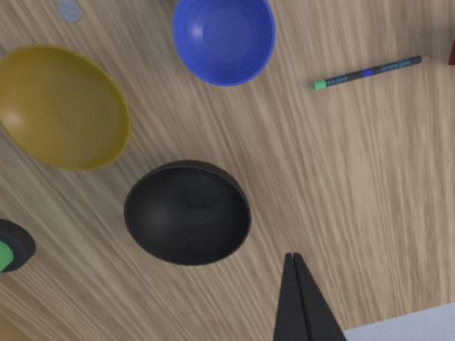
Horizontally, the bowl seen at (188, 213) is offset from the gripper to the left.
Using the gripper's own axes, the move from the fingertips to the bowl seen at (61, 107) is 25.3cm left, 2.9cm up and 19.4cm forward.
Pointing the TCP at the bowl seen at (223, 29) means moving it in the image up.
The straight-line distance between the gripper tips and the pencil seen at (369, 71) is 24.4cm.
The lateral and vertical move bringing the gripper in line with the coin is 21.3cm left and 13.3cm up.
